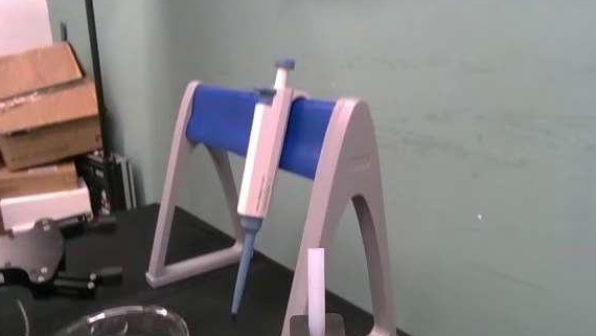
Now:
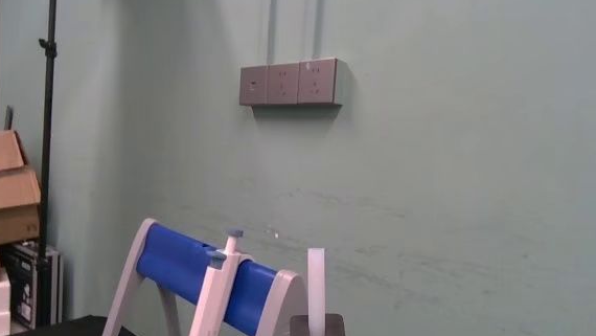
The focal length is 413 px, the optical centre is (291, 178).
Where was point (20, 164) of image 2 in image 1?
[79, 76]
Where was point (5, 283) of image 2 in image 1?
[84, 189]
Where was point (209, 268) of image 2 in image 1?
[258, 105]
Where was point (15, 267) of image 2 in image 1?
[90, 175]
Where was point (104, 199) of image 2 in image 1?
[160, 101]
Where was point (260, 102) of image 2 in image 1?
out of view
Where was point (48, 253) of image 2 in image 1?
[117, 160]
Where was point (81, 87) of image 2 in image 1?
out of view
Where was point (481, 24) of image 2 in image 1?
out of view
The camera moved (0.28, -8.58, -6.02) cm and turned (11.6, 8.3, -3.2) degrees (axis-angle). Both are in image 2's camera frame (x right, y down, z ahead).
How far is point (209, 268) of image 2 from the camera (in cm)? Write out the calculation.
Match in image 1: (258, 105)
Lens distortion: small
Corrected for the turn = (258, 105) rotated by (-11.6, -8.3, 3.2) degrees = (199, 185)
Disparity in y = 185 - 268 = -83 px
Pixels from centre = 185 - 178 = 7 px
Depth = (focal length * move down - pixels from centre * move ahead) / disparity = (413 * (-8.58) - 7 * (-6.02)) / (-83) = (-3543.54 - (-42.14)) / (-83) = -3501.4 / (-83) = 42.2 cm
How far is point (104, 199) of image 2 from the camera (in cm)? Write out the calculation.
Match in image 1: (160, 101)
Lens distortion: small
Corrected for the turn = (160, 101) rotated by (-11.6, -8.3, 3.2) degrees = (96, 174)
Disparity in y = 174 - 199 = -25 px
Pixels from centre = 174 - 178 = -4 px
Depth = (focal length * move down - pixels from centre * move ahead) / disparity = (413 * (-8.58) - (-4) * (-6.02)) / (-25) = (-3543.54 - 24.08) / (-25) = -3567.62 / (-25) = 142.7 cm
